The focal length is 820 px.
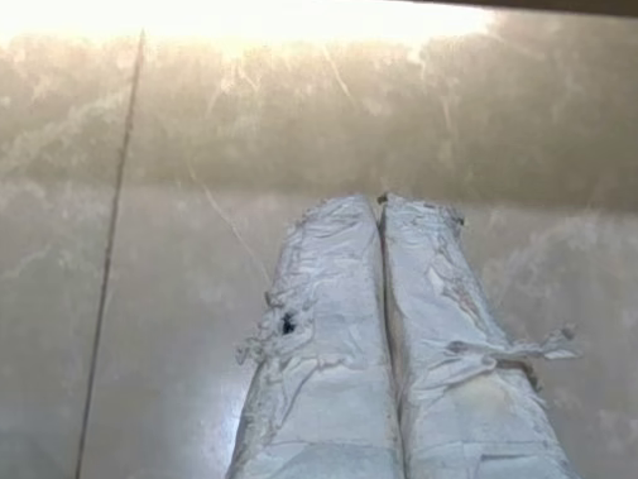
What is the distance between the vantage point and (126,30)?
32.17 inches

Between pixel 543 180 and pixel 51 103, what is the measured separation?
1.557ft

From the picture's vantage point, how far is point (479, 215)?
0.77 meters

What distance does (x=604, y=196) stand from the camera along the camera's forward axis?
77.5 centimetres

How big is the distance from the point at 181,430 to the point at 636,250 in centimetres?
43.8

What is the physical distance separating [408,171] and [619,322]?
234 millimetres

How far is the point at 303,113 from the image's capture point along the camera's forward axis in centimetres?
79.6

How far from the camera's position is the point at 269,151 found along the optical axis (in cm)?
77.8

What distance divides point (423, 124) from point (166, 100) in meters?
0.25

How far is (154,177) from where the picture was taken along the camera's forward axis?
76.0 centimetres

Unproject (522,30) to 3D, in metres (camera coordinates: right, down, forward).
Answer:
(0.208, -0.213, 0.847)

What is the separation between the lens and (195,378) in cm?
69.2

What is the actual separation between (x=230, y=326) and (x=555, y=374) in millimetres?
285

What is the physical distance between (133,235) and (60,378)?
141 mm

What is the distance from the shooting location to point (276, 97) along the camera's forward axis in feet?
2.62

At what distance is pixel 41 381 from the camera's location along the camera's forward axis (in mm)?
684

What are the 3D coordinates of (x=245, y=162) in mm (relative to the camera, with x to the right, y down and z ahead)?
(-69, -72, 771)

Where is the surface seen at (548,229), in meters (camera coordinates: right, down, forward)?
(0.212, -0.009, 0.759)
